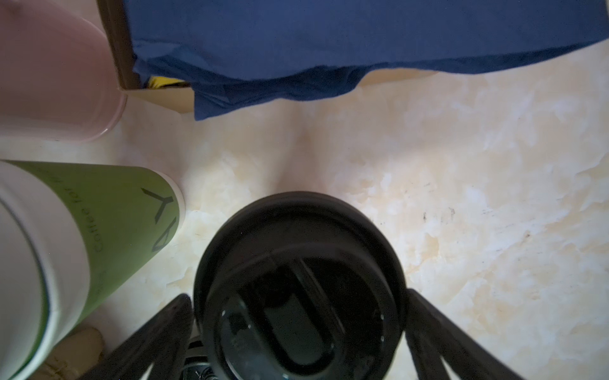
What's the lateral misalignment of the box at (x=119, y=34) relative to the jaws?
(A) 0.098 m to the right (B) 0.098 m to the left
(B) 0.098 m to the left

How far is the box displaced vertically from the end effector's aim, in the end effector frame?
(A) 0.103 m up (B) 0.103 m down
(A) 0.103 m up

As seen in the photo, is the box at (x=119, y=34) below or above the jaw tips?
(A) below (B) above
(B) above

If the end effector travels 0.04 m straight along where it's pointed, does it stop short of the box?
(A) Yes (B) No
(A) Yes

